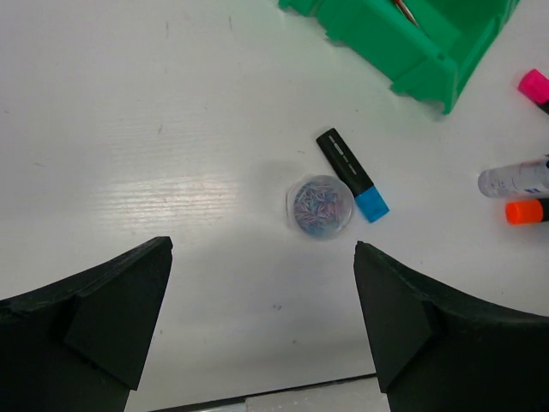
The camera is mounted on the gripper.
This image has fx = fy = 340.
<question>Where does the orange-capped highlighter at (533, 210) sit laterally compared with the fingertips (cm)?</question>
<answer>Right by 29.1 cm.</answer>
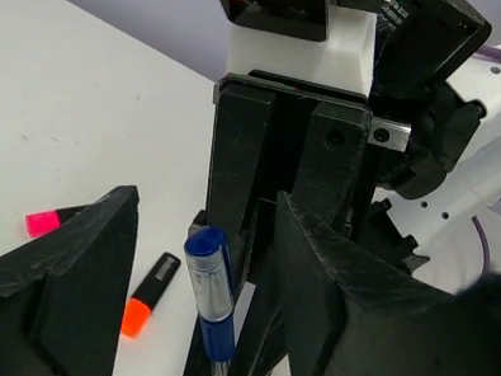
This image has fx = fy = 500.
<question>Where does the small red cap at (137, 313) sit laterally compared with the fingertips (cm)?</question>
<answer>Left by 8.3 cm.</answer>
